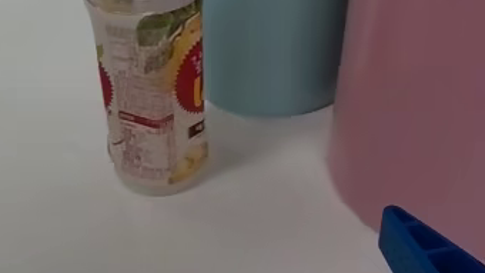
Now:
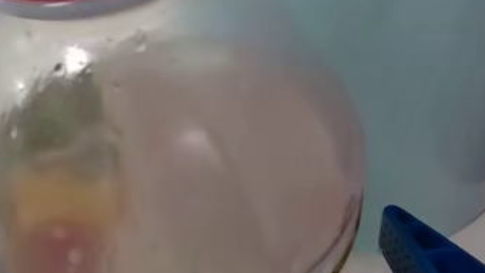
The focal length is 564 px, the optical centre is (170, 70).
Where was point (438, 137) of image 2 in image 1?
[281, 41]
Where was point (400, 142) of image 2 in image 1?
[263, 40]
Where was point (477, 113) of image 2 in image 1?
[299, 31]
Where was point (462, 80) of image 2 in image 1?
[288, 9]
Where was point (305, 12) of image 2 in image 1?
out of view
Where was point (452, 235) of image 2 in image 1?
[301, 115]
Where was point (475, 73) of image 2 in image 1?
[293, 7]
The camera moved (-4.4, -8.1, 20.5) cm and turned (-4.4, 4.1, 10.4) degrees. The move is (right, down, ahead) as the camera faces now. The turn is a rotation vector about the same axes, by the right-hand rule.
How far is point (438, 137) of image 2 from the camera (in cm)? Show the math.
Match in image 1: (281, 41)
Lens distortion: small
With the camera's turn undone = (281, 41) rotated by (4.4, -4.1, -10.4) degrees = (230, -18)
Disparity in x = 230 − 438 = -208 px
Pixels from centre = 230 − 170 = 60 px
Depth = (focal length × move right − pixels from centre × move ahead) ÷ disparity = (564 × (-4.4) − 60 × 20.5) ÷ (-208) = (-2481.6 − 1230) ÷ (-208) = -3711.6 ÷ (-208) = 17.8 cm
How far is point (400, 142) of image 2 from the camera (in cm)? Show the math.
Match in image 1: (263, 40)
Lens distortion: small
With the camera's turn undone = (263, 40) rotated by (4.4, -4.1, -10.4) degrees = (212, -16)
Disparity in x = 212 − 400 = -188 px
Pixels from centre = 212 − 170 = 42 px
Depth = (focal length × move right − pixels from centre × move ahead) ÷ disparity = (564 × (-4.4) − 42 × 20.5) ÷ (-188) = (-2481.6 − 861) ÷ (-188) = -3342.6 ÷ (-188) = 17.8 cm
